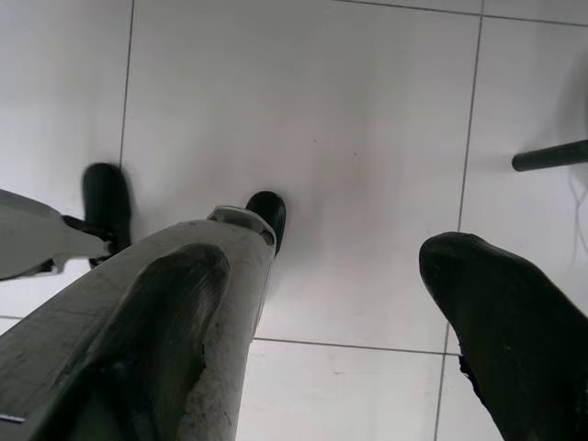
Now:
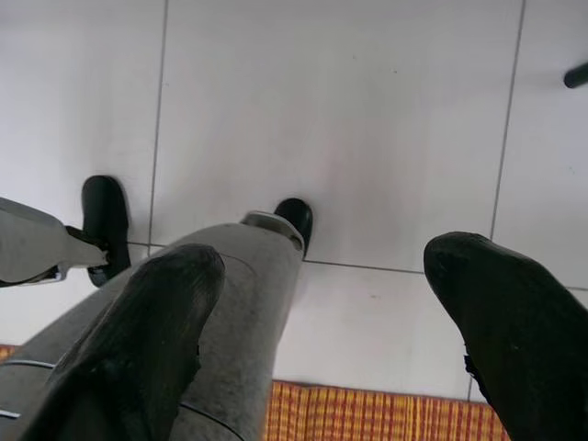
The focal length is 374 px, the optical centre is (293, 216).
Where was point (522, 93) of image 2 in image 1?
[473, 173]
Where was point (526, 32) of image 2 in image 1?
[477, 113]
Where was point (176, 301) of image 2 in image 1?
on the gripper
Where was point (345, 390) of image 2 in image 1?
out of view
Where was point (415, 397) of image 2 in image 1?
out of view
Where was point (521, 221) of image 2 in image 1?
hidden
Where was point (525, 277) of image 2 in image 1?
on the gripper
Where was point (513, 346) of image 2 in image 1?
on the gripper
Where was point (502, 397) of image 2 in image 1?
on the gripper
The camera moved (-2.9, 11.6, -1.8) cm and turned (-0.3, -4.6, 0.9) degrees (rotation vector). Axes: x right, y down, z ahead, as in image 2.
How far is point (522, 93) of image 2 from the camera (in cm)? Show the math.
In image 1: (473, 173)
Lens distortion: small
Without the rotation = (473, 173) rotated by (0.3, 4.6, -0.9) degrees = (511, 166)
Shift in y = 166 - 93 = 73 px
Pixels from centre = 166 - 216 = -50 px
Depth = (focal length × move down - pixels from centre × move ahead) / shift = (374 × 11.6 - (-50) × (-1.8)) / 73 = (4338.4 - 90) / 73 = 4248.4 / 73 = 58.2 cm
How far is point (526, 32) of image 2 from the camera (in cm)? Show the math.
In image 1: (477, 113)
Lens distortion: small
Without the rotation = (477, 113) rotated by (0.3, 4.6, -0.9) degrees = (514, 103)
Shift in y = 103 - 32 = 71 px
Pixels from centre = 103 - 216 = -113 px
Depth = (focal length × move down - pixels from centre × move ahead) / shift = (374 × 11.6 - (-113) × (-1.8)) / 71 = (4338.4 - 203.4) / 71 = 4135 / 71 = 58.2 cm
